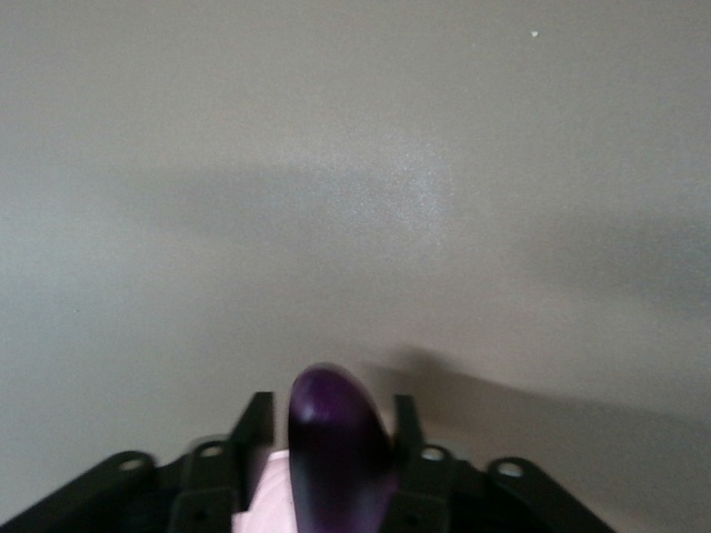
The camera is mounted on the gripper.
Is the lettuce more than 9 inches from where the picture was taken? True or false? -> I can't find the lettuce in this picture.
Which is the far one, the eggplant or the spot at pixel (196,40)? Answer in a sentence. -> Measured from the camera, the farther of the eggplant and the spot at pixel (196,40) is the spot at pixel (196,40).
